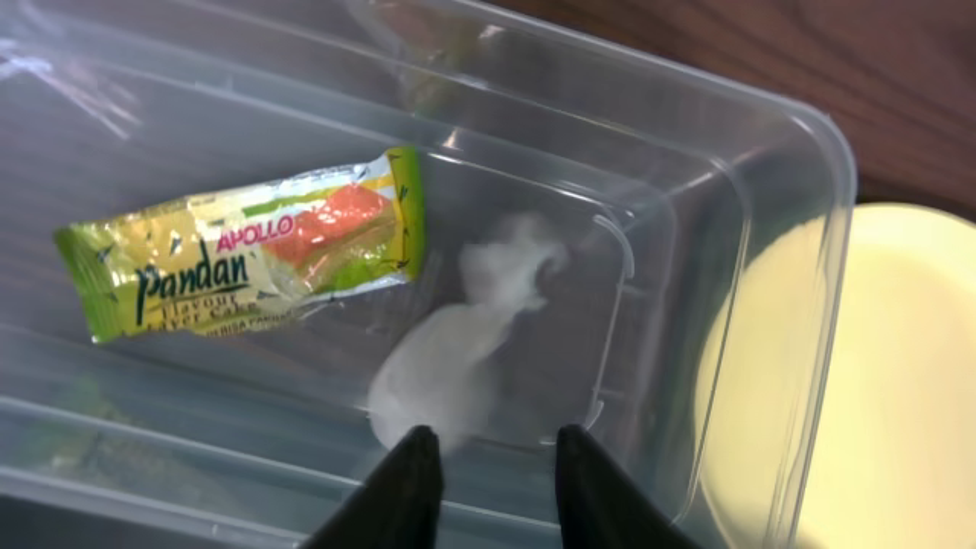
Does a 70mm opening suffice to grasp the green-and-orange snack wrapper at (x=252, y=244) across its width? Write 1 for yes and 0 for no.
1

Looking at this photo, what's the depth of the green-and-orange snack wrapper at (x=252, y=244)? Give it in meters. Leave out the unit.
0.190

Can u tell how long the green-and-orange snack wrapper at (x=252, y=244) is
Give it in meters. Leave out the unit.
0.133

